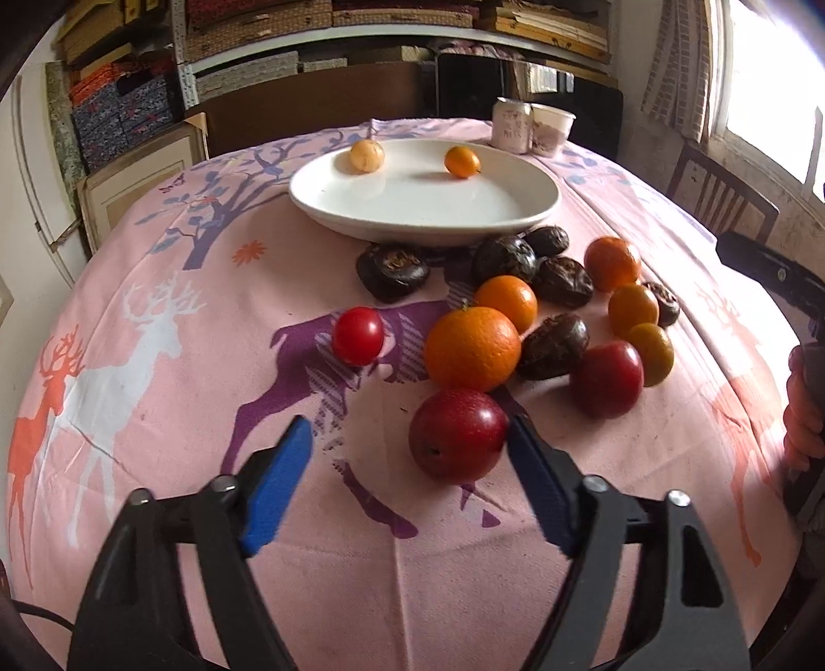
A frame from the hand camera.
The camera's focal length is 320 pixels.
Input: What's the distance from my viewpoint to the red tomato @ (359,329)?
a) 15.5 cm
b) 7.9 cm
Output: a
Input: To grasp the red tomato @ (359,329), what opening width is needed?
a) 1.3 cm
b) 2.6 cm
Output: b
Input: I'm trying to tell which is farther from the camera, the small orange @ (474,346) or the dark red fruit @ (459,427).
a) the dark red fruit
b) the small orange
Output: b
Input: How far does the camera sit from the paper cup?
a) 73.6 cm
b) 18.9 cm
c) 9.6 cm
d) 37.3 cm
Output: d
